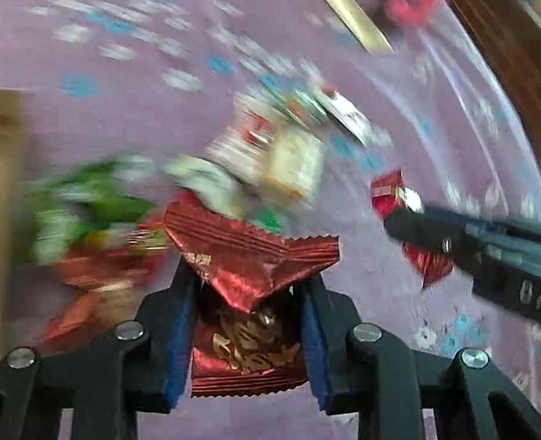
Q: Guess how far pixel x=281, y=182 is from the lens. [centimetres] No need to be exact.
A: approx. 23cm
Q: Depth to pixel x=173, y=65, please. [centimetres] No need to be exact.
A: approx. 28cm
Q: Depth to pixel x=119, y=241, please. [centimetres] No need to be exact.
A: approx. 18cm
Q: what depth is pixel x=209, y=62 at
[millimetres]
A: approx. 291mm
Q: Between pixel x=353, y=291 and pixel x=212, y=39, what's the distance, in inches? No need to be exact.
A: approx. 10in
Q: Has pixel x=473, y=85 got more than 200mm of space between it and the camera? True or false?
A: true
